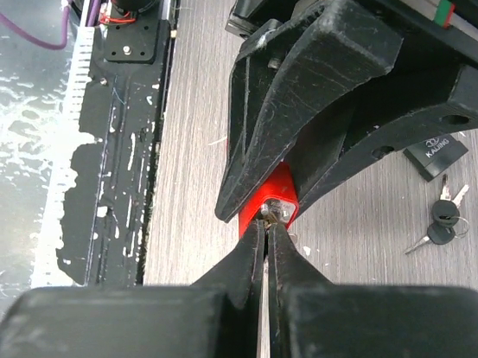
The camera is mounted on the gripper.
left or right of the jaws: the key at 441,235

Going by the photo, right.

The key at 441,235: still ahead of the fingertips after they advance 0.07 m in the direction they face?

Yes.

